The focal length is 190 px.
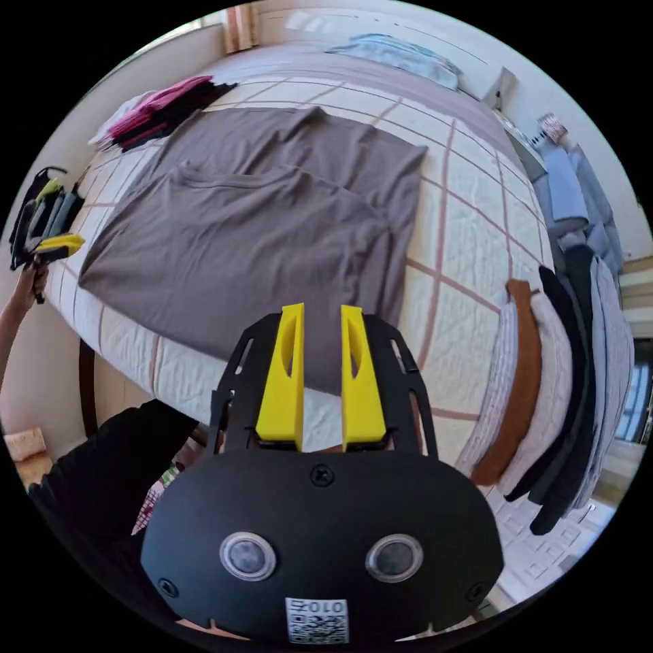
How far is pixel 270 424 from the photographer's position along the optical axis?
61 millimetres

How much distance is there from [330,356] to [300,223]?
17.0 cm

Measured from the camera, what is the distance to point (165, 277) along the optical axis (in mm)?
202

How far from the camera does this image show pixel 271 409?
2.58 inches

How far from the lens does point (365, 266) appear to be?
0.719ft

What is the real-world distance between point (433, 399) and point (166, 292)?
15.66 inches

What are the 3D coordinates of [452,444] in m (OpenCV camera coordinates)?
(0.197, 0.176, 0.230)

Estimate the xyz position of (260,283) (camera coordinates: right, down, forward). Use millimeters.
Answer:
(-80, -58, 214)

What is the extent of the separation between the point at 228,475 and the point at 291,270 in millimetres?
208

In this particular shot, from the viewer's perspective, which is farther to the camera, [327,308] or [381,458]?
[327,308]

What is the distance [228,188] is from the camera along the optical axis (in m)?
0.213

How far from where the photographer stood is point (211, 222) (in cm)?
21.0

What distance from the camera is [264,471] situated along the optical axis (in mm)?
45

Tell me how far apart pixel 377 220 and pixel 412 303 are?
0.390 ft

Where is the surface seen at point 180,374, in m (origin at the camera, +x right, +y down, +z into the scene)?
(-0.200, 0.056, 0.210)

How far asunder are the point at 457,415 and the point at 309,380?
0.751 feet

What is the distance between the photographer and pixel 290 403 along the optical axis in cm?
6.8

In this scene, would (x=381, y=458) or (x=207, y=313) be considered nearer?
(x=381, y=458)

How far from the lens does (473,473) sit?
202 millimetres

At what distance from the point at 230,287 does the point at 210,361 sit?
0.096 meters

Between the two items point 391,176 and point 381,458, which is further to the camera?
point 391,176
